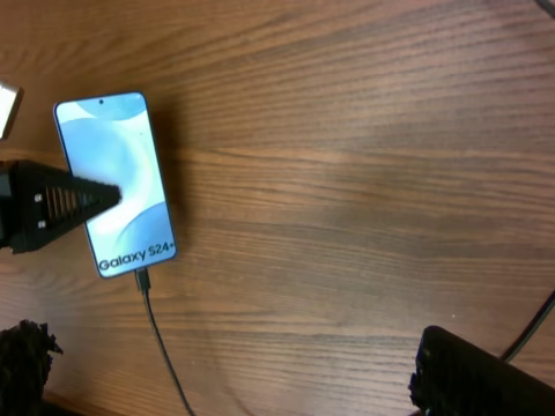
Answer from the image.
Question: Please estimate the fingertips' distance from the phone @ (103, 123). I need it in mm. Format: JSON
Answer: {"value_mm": 266}

